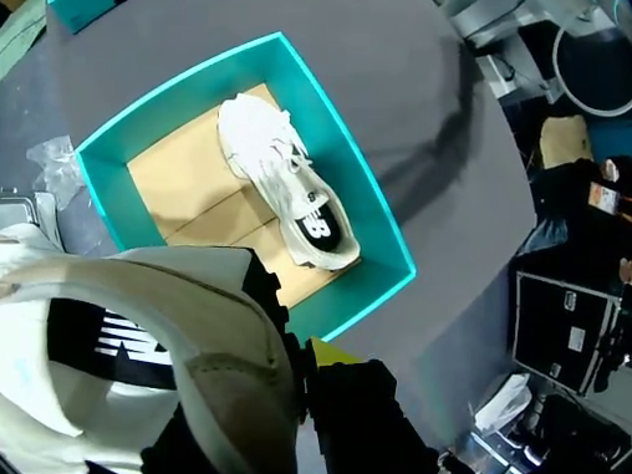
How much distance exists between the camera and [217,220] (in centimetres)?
38.8

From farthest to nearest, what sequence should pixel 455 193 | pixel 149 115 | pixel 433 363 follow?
pixel 433 363, pixel 455 193, pixel 149 115

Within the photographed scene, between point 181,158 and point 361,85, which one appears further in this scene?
point 361,85

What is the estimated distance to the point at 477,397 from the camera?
73.51 inches

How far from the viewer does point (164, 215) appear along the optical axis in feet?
1.181

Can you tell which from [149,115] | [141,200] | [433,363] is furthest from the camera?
[433,363]

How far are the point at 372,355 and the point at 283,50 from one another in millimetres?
560

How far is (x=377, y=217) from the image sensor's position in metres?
0.340

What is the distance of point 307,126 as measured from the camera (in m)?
0.355

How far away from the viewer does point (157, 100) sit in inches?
9.52

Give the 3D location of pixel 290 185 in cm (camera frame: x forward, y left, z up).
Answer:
(32.4, 3.1, 6.4)

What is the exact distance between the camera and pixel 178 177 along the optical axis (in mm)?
362

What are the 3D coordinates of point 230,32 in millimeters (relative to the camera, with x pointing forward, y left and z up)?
(364, 151, 384)

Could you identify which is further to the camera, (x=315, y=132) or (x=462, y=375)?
(x=462, y=375)

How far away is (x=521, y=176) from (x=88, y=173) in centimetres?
98.8

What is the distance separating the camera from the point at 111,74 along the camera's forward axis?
0.303 m

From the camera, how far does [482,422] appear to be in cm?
184.5

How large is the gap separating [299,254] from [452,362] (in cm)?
189.1

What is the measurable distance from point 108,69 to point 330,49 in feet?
1.421

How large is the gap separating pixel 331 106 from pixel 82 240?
44.9 cm

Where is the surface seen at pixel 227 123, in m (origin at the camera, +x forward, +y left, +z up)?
(0.322, 0.119, 0.156)

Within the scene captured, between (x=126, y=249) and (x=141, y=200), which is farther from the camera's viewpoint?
(x=141, y=200)

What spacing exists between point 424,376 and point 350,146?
6.065 ft
